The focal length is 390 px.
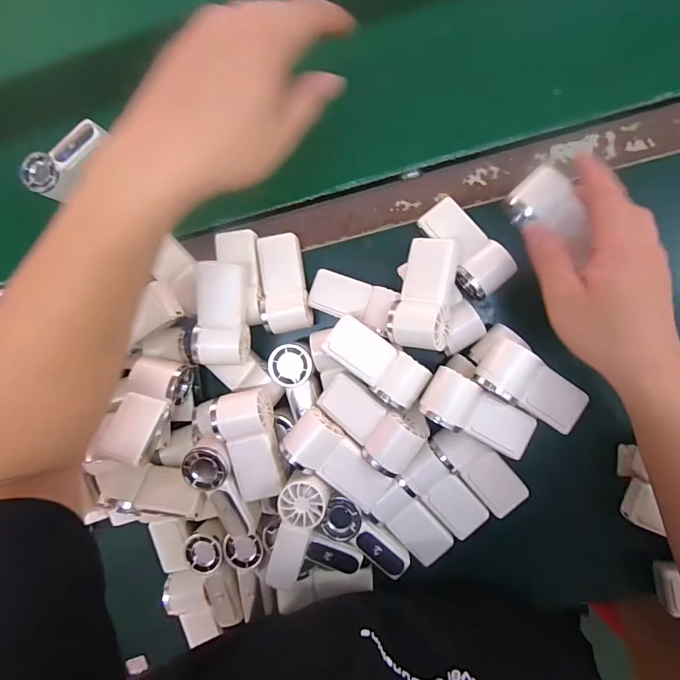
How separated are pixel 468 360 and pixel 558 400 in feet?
0.249

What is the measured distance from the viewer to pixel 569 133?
35.7cm

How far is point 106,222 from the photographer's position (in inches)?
8.03

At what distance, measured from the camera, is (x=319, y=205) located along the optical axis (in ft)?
1.309

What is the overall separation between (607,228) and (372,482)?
0.266m

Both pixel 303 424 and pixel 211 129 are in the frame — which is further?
pixel 303 424

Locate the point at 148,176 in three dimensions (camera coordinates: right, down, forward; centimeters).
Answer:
(-10.0, -8.6, 20.3)

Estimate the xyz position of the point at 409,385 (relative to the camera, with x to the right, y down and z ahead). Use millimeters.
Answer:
(59, 38, 333)

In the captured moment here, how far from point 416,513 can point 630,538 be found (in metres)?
0.201

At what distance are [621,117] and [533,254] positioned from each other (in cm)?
18.5

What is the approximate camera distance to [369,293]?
36.3 cm

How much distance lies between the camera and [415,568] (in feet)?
1.233

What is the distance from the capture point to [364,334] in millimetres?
336

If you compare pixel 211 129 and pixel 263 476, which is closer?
pixel 211 129

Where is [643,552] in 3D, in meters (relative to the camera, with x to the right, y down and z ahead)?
(0.282, 0.196, 0.369)

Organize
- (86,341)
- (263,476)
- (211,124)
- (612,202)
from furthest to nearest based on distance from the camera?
(263,476)
(612,202)
(86,341)
(211,124)

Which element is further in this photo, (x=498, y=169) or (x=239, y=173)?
(x=498, y=169)

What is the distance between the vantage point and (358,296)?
1.199 ft

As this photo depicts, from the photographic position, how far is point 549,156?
1.170 feet

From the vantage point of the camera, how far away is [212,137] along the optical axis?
0.215 metres

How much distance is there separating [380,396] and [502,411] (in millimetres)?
100

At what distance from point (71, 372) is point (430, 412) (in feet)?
0.829

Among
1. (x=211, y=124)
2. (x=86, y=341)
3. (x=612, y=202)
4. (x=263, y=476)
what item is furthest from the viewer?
(x=263, y=476)
